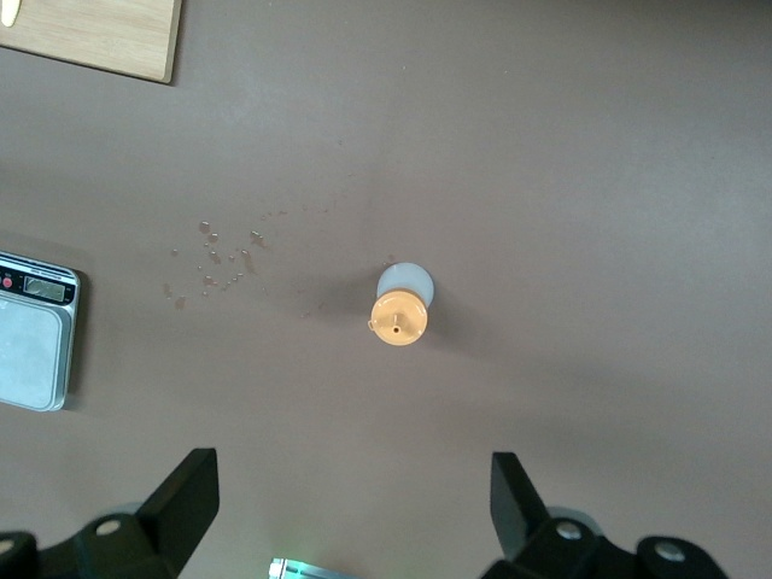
**If the hand keeps moving straight where it points, how far until the fingertips are level with the bottle at x=402, y=306? Tell me briefly.**
275 mm in the pointing direction.

**The bottle at x=402, y=306 — left of the gripper or not?**
No

